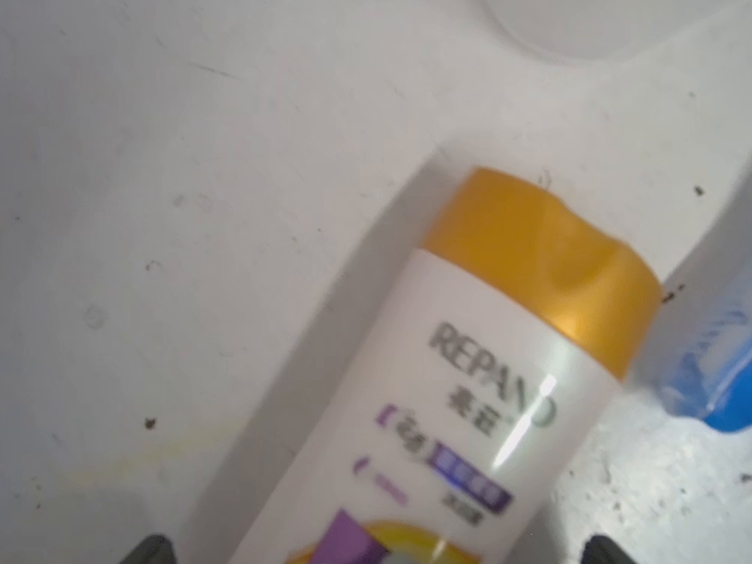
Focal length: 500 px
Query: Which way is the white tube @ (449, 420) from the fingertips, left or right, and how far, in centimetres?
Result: Right by 1.4 centimetres
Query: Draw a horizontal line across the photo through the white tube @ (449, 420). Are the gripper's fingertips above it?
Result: No
